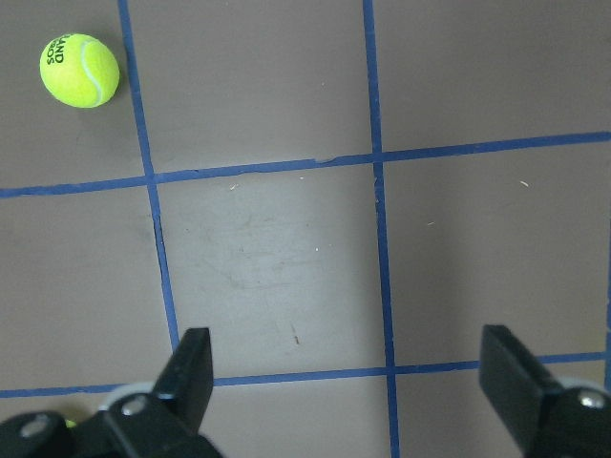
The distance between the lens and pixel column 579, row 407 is 0.096 m.
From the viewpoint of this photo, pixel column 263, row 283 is 0.487 m away.
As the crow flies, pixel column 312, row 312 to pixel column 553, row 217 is 0.271 m.
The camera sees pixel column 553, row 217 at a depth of 0.461 m.
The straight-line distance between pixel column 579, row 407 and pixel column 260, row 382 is 0.452 m.
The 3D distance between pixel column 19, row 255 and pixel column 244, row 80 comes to 0.315 m.
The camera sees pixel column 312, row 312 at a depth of 0.491 m.
